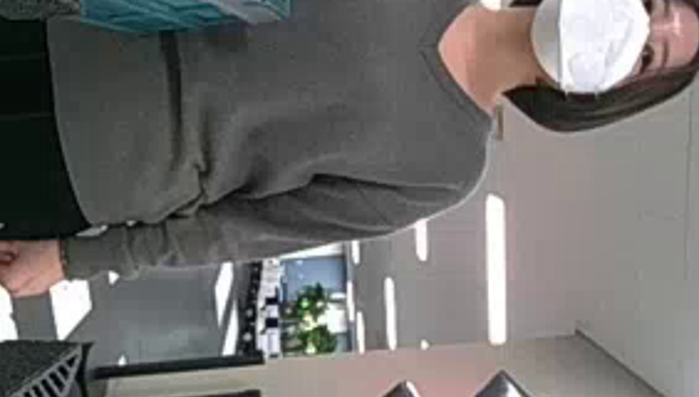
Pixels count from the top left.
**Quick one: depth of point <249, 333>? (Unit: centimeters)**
Around 866.6 cm.

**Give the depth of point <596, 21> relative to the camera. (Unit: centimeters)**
Around 68.6 cm.

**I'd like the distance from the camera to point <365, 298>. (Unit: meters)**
Around 9.217 m.

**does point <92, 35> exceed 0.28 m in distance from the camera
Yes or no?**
Yes.

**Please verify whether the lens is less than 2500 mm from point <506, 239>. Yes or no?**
No.

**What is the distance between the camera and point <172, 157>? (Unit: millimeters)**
Around 730 mm.

